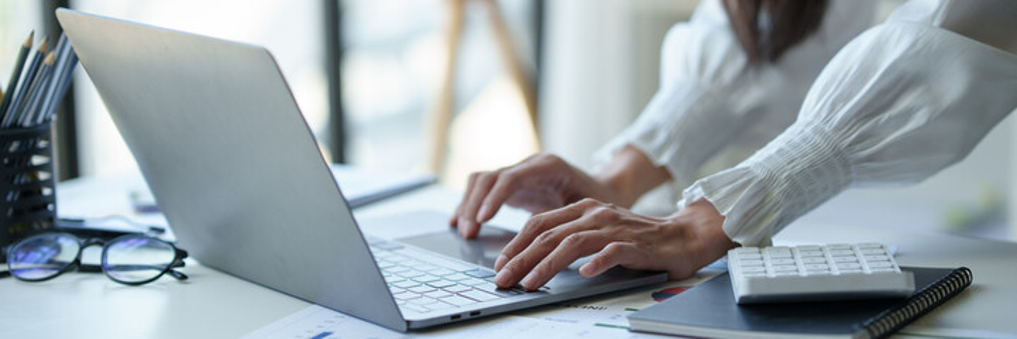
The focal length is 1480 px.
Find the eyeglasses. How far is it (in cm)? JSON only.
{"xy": [113, 257], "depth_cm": 106.6}
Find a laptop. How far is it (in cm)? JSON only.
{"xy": [281, 187], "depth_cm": 90.5}
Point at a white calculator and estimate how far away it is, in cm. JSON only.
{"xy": [817, 273], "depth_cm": 88.5}
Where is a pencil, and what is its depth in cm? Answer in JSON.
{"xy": [52, 81], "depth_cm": 111.8}
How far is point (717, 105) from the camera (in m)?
1.396
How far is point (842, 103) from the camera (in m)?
1.067
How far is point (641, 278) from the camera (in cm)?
98.9
